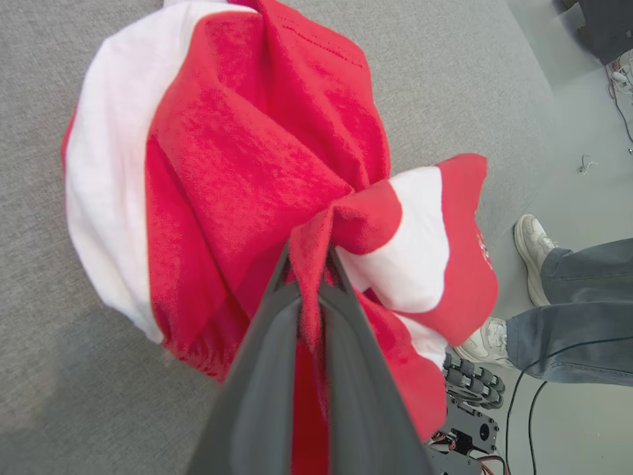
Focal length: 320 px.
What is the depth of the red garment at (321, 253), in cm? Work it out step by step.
Physical size ≈ 18.7 cm
Endpoints: (97, 55), (442, 361)
Apparent size = √((442 − 97)² + (361 − 55)²) = 461 px
Depth = focal length × physical size ÷ apparent size = 320 × 18.7 ÷ 461 = 13.0 cm
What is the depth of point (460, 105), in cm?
29.0
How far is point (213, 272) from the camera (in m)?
0.13
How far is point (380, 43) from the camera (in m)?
0.25
